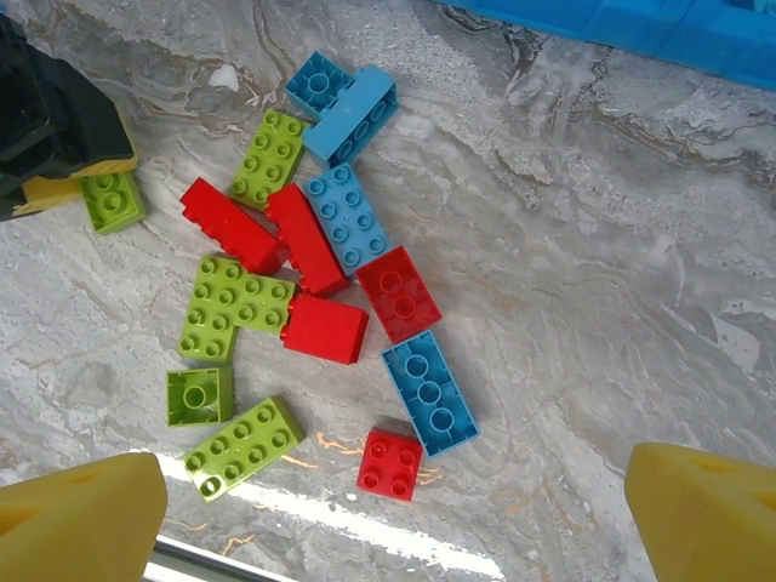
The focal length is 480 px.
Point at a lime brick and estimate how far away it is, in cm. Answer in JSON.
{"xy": [268, 431], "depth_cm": 26.7}
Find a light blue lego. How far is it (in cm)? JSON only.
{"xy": [416, 364], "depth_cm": 27.0}
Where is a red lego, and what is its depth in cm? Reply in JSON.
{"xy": [400, 297], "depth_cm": 26.9}
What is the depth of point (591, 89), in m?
0.301
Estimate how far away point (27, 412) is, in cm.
29.8
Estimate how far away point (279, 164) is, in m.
0.298
